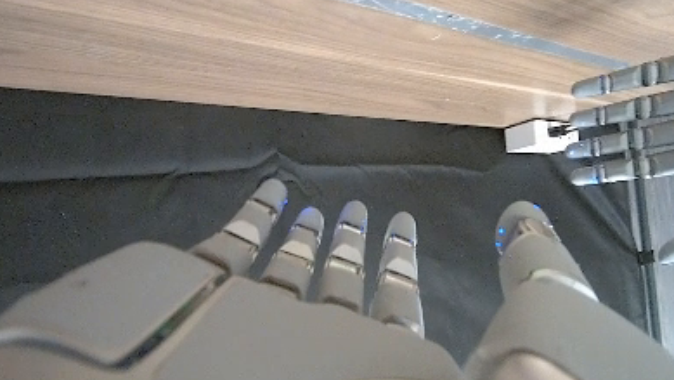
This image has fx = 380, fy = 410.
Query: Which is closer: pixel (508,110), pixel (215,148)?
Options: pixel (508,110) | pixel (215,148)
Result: pixel (215,148)
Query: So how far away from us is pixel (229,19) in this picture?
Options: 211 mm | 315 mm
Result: 315 mm
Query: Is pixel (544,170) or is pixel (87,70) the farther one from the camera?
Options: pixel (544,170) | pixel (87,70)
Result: pixel (544,170)
